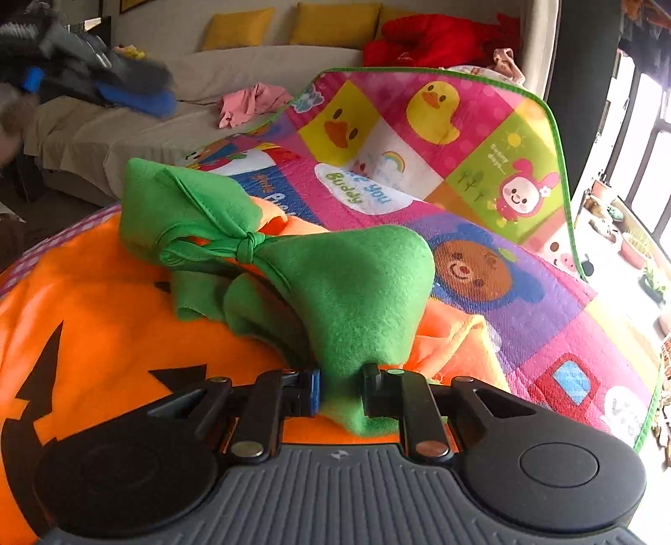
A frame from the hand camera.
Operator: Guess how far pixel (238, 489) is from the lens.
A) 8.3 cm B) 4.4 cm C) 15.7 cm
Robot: B) 4.4 cm
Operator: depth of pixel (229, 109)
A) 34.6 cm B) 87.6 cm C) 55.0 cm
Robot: B) 87.6 cm
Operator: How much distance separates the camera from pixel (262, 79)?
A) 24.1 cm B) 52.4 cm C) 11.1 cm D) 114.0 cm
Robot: D) 114.0 cm
